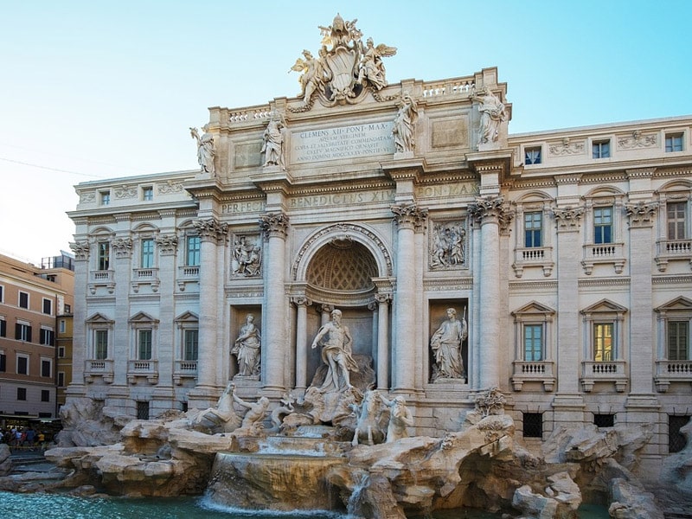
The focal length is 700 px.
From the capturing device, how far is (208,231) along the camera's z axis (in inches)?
1115

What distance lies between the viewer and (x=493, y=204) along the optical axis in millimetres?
24875

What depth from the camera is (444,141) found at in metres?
26.5

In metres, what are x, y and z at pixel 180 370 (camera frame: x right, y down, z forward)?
(-6.99, 4.69, 29.48)

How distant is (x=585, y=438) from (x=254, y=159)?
16.4 meters

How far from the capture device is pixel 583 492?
22.4 m

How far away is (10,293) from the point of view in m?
41.3

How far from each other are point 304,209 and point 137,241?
846 centimetres

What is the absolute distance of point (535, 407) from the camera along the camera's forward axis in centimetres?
2495

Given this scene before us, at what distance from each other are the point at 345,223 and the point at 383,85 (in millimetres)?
5606

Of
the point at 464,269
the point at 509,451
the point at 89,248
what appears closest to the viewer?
the point at 509,451

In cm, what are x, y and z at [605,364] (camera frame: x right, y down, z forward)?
(911, 368, 2450)

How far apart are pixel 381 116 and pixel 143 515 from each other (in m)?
16.7

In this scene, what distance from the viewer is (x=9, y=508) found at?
1866 cm

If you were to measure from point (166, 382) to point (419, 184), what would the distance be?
13452mm

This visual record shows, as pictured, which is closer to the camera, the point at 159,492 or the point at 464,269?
the point at 159,492

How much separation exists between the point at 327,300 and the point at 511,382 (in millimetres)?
8002

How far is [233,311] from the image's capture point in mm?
28641

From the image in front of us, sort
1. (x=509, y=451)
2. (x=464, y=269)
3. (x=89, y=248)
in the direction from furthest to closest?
(x=89, y=248) → (x=464, y=269) → (x=509, y=451)

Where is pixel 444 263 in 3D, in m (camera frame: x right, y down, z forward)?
(3.65, 0.14, 25.95)

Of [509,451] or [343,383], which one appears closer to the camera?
[509,451]

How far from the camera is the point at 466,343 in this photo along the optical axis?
2567 cm
